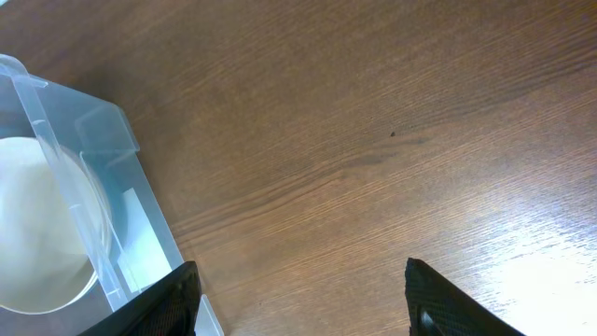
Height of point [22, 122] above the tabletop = 2.7 inches.
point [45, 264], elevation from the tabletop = 1.1 inches.
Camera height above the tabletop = 13.7 inches.
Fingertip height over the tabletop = 10.1 inches.
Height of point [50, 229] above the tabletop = 1.0 inches.
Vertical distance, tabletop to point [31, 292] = 2.0 inches.
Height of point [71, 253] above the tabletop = 0.9 inches.
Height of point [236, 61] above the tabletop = 0.0 inches.
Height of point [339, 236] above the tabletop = 0.0 inches.
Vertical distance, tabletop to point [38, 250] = 1.1 inches.
